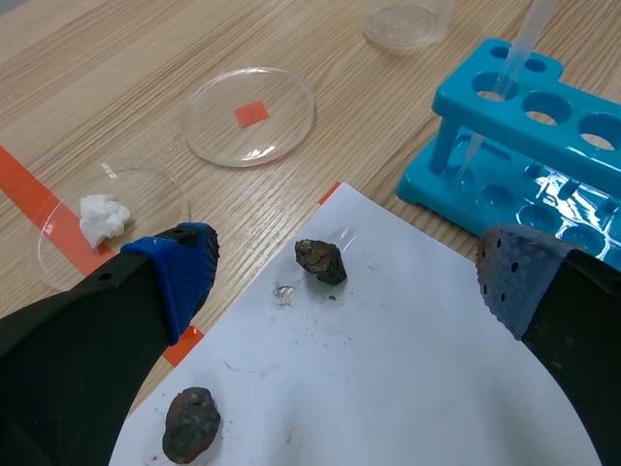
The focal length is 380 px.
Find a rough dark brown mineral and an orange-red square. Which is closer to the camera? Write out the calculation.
Rough dark brown mineral: pixel (192, 417), depth: about 15.3 cm
Orange-red square: pixel (250, 114), depth: about 26.4 cm
Compare the depths: 15.3 < 26.4
Closer to the camera: rough dark brown mineral
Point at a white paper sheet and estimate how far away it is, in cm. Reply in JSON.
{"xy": [400, 371], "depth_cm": 17.3}
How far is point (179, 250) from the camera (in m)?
0.094
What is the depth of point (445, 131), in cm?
18.5
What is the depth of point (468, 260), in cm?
19.6
